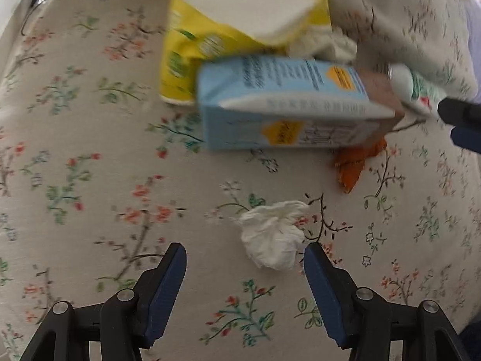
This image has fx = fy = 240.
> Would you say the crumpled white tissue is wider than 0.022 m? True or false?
true
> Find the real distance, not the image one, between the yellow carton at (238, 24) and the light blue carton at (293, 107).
0.051 m
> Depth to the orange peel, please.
0.173 m
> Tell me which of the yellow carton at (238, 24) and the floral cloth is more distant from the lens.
the floral cloth
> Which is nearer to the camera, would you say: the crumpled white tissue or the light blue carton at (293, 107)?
the light blue carton
